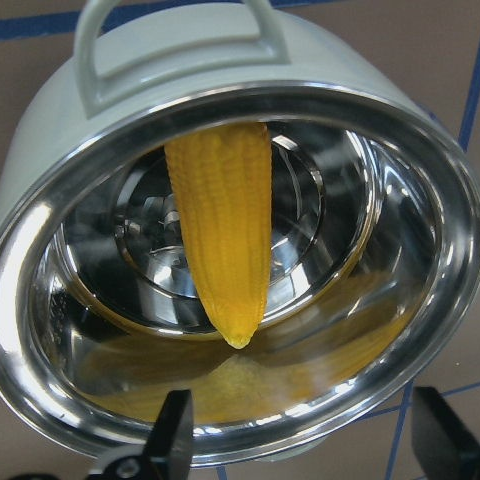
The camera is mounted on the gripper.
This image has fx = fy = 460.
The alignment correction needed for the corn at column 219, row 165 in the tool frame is 1.3 in to the left and 3.4 in up.
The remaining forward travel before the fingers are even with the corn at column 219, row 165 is 2.2 in.
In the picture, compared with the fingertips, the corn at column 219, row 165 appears higher.
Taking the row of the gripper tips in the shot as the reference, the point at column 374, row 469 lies below it.
